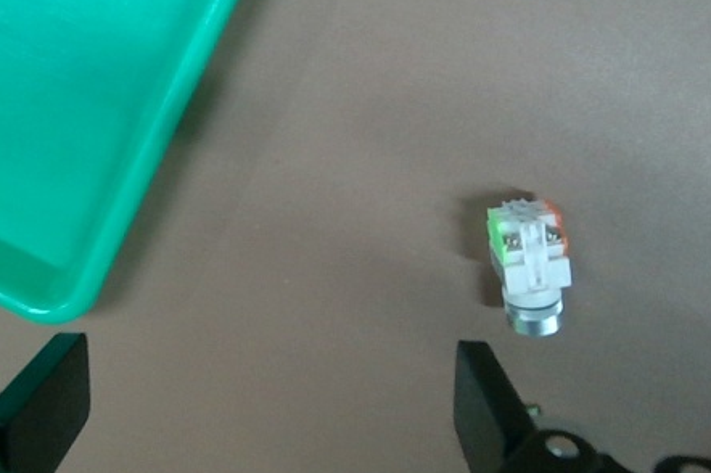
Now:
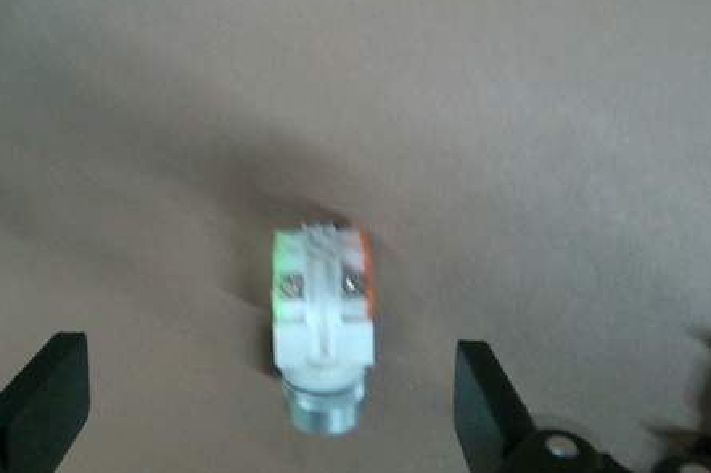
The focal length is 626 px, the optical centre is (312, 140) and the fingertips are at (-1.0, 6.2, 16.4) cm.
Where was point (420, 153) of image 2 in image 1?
[578, 142]
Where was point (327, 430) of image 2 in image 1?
[540, 333]
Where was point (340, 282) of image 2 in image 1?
[545, 234]
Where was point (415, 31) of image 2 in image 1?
[565, 61]
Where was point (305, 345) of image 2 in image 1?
[525, 278]
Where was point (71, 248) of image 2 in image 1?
[349, 238]
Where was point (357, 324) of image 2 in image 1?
[558, 260]
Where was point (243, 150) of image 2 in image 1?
[455, 159]
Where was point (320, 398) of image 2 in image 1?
[535, 312]
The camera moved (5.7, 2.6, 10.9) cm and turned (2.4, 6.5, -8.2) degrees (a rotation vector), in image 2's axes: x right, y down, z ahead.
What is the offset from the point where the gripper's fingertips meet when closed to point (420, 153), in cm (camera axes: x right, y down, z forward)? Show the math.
Match in image 1: (578, 142)
Lens distortion: small
Without the rotation = (578, 142) rotated by (-2.4, -6.5, 8.2) degrees = (494, 199)
Disparity in x = 494 - 420 = 74 px
Pixels from centre = 494 - 312 = 182 px
Depth = (focal length * move right - pixels from centre * move ahead) / disparity = (626 * 5.7 - 182 * 10.9) / 74 = (3568.2 - 1983.8) / 74 = 1584.4 / 74 = 21.4 cm
Right of the camera = (x - centre x) * depth / focal length = (420 - 312) * 21.4 / 626 = 3.7 cm
Down from the camera = (y - centre y) * depth / focal length = (153 - 140) * 21.4 / 626 = 0.4 cm
From the fingertips = (right, down, depth) - fingertips = (3.7, 0.4, 21.4) - (-1.0, 6.2, 16.4) = (4.7, -5.8, 5.0) cm
Between the fingers? no
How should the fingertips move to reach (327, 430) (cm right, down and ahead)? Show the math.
Match in image 1: (540, 333)
Lens distortion: small
Without the rotation = (540, 333) rotated by (-2.4, -6.5, 8.2) degrees = (435, 381)
Disparity in x = 435 - 327 = 108 px
Pixels from centre = 435 - 312 = 123 px
Depth = (focal length * move right - pixels from centre * move ahead) / disparity = (626 * 5.7 - 123 * 10.9) / 108 = (3568.2 - 1340.7) / 108 = 2227.5 / 108 = 20.6 cm
Right of the camera = (x - centre x) * depth / focal length = (327 - 312) * 20.6 / 626 = 0.5 cm
Down from the camera = (y - centre y) * depth / focal length = (430 - 140) * 20.6 / 626 = 9.5 cm
From the fingertips = (right, down, depth) - fingertips = (0.5, 9.5, 20.6) - (-1.0, 6.2, 16.4) = (1.5, 3.3, 4.2) cm
Between the fingers? no
